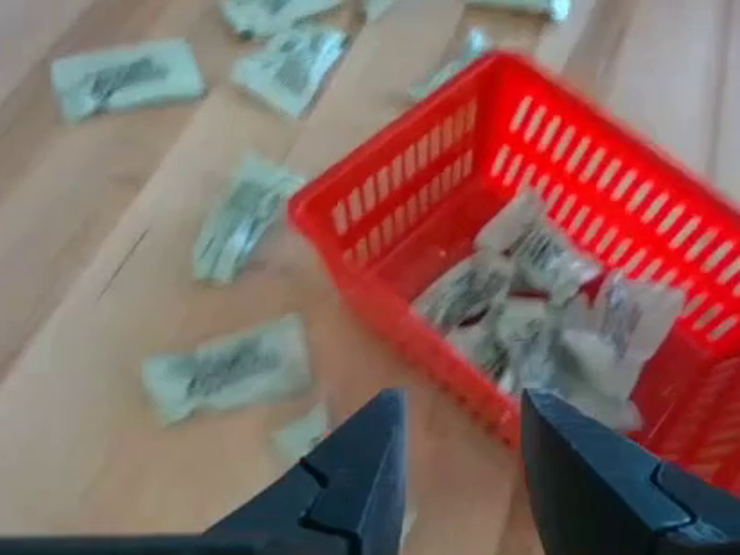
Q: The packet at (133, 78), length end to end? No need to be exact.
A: About 6 centimetres.
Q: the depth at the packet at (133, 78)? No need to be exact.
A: Around 26 centimetres.
